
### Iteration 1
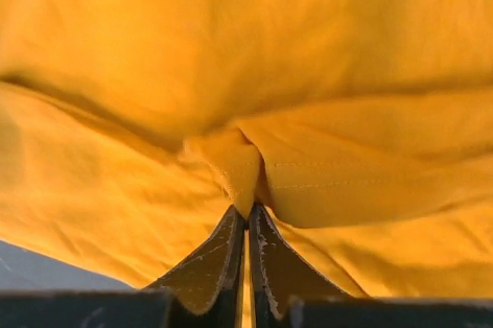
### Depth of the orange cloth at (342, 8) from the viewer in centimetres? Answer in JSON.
{"value_cm": 14.2}


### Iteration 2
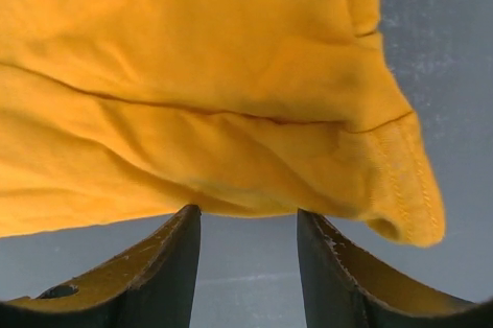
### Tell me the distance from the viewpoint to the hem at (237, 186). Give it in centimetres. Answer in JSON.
{"value_cm": 13.5}

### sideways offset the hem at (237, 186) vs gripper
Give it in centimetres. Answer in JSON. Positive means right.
{"right_cm": -0.3}

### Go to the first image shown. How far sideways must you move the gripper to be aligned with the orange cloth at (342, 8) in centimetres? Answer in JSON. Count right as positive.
{"right_cm": 3.3}

